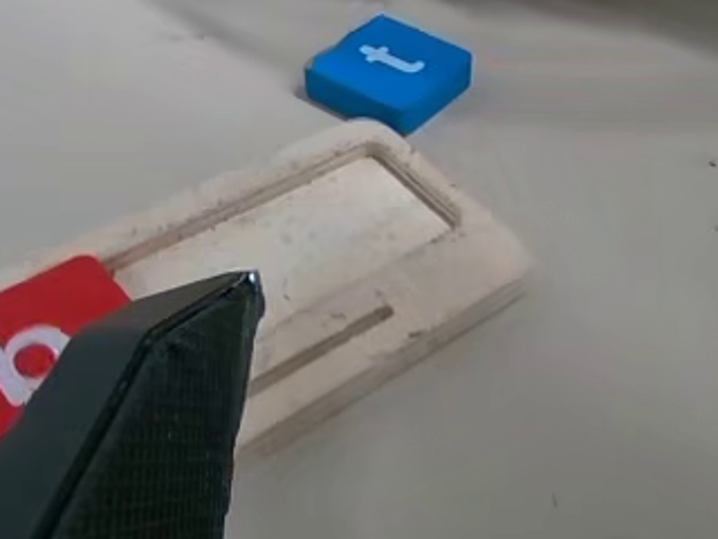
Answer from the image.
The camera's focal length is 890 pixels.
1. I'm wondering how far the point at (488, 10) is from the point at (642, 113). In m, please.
Estimated: 0.060 meters.
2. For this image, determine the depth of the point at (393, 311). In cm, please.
Roughly 16.2 centimeters from the viewpoint.
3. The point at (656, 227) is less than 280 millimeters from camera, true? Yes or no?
Yes
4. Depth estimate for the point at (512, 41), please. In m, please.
That's 0.237 meters.
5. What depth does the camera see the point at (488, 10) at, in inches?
Looks like 9.8 inches.
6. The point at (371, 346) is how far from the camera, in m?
0.157 meters, roughly.
